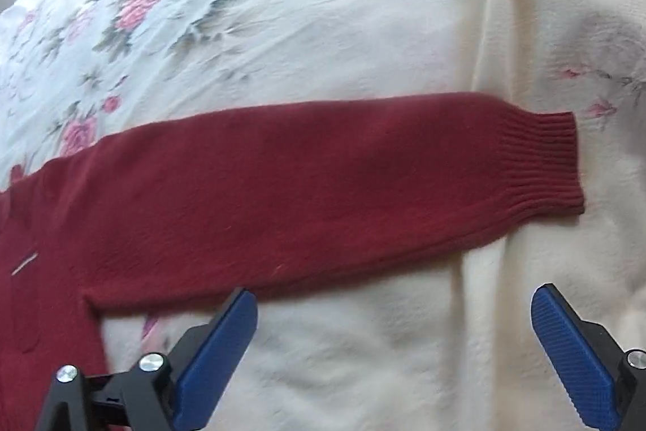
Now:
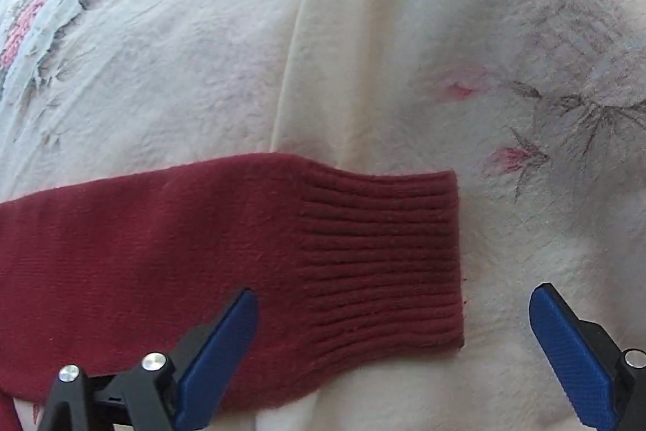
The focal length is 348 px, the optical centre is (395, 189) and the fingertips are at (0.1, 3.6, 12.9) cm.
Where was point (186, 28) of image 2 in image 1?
[378, 18]
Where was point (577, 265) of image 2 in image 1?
[637, 171]
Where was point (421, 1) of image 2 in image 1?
[549, 25]
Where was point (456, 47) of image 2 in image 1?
[569, 51]
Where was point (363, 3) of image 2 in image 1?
[512, 22]
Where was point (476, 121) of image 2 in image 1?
[580, 89]
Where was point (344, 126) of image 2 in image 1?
[510, 87]
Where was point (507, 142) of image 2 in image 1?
[596, 101]
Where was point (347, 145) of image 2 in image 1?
[513, 97]
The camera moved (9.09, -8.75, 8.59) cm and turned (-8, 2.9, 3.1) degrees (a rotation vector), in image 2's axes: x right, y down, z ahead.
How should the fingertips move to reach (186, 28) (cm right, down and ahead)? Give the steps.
Match in image 1: (378, 18)
Lens distortion: too large to triangulate
Depth ~ 17.0 cm
Right of the camera ~ -12.9 cm
Down from the camera ~ -9.9 cm
Offset = (right, down, depth) - fingertips = (-12.9, -9.9, 17.0) - (0.1, 3.6, 12.9) = (-13.0, -13.5, 4.1) cm
Between the fingers? no
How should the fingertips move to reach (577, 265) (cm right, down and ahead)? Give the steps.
Match in image 1: (637, 171)
Lens distortion: too large to triangulate
Depth ~ 13.4 cm
Right of the camera ~ 7.9 cm
Down from the camera ~ 3.3 cm
Offset = (right, down, depth) - fingertips = (7.9, 3.3, 13.4) - (0.1, 3.6, 12.9) = (7.8, -0.3, 0.5) cm
Between the fingers? no
